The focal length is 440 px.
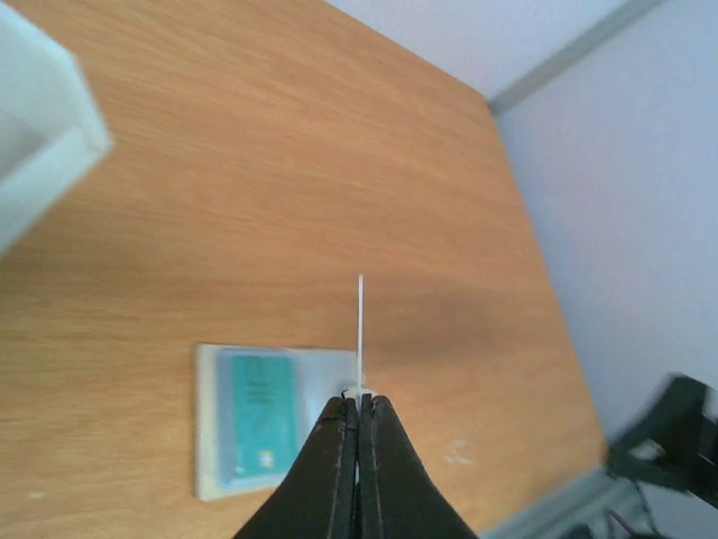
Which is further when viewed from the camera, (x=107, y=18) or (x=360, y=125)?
(x=360, y=125)

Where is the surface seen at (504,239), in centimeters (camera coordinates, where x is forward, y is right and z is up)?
(70.3, 23.8, 4.2)

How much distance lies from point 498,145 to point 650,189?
26.4 cm

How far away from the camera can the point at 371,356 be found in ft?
1.41

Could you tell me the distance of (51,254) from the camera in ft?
0.93

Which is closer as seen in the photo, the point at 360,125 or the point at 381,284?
the point at 381,284

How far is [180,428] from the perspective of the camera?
0.29 meters

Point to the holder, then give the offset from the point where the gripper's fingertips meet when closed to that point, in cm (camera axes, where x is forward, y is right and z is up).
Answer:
(320, 376), offset (27.7, -3.0, -6.0)

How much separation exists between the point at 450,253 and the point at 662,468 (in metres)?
0.37

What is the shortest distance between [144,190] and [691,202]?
74.0 cm

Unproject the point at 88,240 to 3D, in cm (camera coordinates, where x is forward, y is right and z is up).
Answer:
(29.9, -18.4, 1.7)

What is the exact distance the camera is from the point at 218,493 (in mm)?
288

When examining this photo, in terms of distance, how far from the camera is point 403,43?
735 mm

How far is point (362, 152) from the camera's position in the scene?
0.54m

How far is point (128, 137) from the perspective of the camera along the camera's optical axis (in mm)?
347

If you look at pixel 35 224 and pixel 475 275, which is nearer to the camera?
pixel 35 224

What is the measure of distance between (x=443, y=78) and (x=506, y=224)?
288 mm

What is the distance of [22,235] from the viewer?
27.5cm
